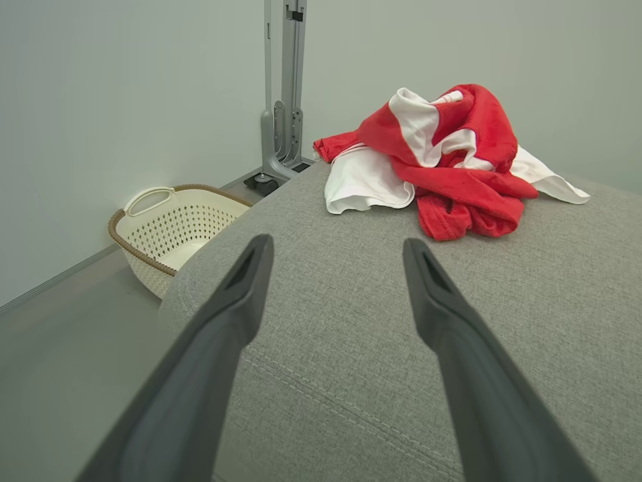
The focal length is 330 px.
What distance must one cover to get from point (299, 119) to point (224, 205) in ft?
1.334

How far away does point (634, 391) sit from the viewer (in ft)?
0.640

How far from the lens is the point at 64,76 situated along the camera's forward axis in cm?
45.3

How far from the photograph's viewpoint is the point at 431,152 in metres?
0.305

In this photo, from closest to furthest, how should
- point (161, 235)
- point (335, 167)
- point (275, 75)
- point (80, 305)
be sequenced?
point (335, 167)
point (80, 305)
point (161, 235)
point (275, 75)

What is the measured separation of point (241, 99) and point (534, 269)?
73.6cm

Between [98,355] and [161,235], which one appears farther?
[161,235]

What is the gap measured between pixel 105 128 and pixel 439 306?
637mm

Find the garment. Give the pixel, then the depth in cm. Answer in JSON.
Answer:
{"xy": [449, 160], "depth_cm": 31.1}

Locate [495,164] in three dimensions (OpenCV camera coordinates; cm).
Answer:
(16.2, -7.1, 29.4)

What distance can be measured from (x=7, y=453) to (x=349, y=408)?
19.55 inches

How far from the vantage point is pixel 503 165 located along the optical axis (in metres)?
0.304

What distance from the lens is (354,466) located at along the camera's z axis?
20.0cm

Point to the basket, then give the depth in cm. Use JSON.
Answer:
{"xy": [175, 227], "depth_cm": 72.6}

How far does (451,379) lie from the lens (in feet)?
0.226

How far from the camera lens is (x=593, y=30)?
1.851 ft

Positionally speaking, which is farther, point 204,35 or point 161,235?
point 161,235

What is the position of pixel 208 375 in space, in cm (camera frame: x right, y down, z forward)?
(-2.3, 2.7, 6.7)

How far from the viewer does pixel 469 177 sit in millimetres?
280
